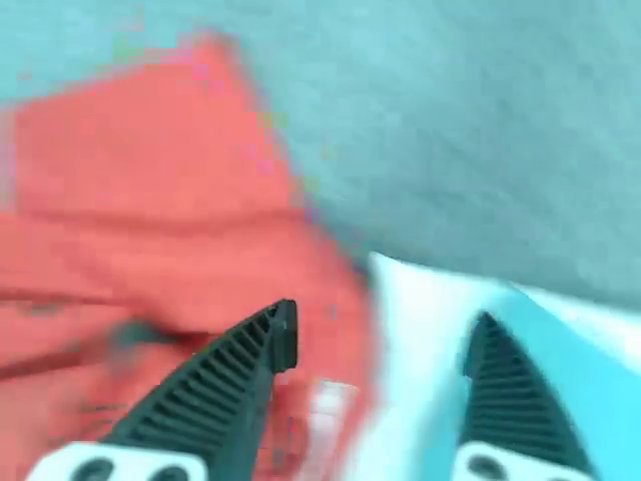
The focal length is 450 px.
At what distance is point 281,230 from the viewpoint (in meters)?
0.21

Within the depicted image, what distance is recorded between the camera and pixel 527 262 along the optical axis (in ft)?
0.70

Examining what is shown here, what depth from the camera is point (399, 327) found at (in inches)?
8.28

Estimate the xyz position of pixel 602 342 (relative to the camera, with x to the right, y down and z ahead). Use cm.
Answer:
(13.2, 4.9, 21.0)

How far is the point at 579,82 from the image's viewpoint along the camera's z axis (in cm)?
21.2

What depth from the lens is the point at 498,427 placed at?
0.275ft

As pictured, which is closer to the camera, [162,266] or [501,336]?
[501,336]

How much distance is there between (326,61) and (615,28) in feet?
0.45

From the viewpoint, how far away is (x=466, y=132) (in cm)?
21.1

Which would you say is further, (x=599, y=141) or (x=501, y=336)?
(x=599, y=141)

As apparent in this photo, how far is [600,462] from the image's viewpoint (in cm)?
20.5

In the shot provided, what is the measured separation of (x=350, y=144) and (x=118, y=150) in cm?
10.5

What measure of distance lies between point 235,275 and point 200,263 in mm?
17

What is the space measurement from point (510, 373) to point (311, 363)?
0.403ft

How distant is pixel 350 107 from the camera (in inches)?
8.24

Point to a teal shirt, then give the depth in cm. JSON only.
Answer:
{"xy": [591, 351], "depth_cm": 20.8}

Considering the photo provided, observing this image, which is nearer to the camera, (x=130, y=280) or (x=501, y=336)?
(x=501, y=336)

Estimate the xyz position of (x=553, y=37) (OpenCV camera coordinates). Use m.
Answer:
(0.110, -0.091, 0.211)

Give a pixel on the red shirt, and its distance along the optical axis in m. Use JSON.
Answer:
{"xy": [150, 220], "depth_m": 0.208}
